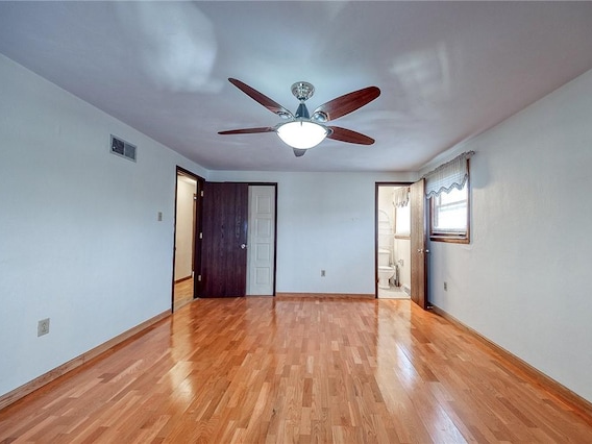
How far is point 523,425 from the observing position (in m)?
1.58

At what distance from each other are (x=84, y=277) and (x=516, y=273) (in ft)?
12.5

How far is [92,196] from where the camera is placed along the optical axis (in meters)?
2.59

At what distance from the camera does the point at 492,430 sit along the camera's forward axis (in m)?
1.55

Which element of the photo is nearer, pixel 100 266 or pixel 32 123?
pixel 32 123

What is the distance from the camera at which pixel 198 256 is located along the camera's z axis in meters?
4.92

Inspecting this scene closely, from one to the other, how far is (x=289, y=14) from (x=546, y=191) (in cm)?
225

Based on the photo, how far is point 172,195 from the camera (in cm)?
394

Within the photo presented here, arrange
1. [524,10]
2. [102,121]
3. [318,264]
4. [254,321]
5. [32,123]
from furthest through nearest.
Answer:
[318,264], [254,321], [102,121], [32,123], [524,10]

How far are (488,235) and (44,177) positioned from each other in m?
3.95

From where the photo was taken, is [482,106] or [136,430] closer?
[136,430]

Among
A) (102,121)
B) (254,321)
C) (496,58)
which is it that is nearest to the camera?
(496,58)

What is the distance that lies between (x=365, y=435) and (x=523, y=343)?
5.65ft

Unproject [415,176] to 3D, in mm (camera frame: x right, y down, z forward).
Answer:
(2152, -813, 4829)

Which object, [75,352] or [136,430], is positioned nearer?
[136,430]

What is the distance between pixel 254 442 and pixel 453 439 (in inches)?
43.6

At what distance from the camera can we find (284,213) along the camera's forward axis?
5.02 metres

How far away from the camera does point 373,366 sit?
7.64ft

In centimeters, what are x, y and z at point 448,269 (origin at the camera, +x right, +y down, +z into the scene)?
(205, 63, 357)

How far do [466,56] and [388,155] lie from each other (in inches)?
86.8

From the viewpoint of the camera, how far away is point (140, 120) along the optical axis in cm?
284

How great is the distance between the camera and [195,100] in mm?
2319

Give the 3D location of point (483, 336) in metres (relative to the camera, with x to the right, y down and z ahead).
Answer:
(1.98, 1.20, 2.80)
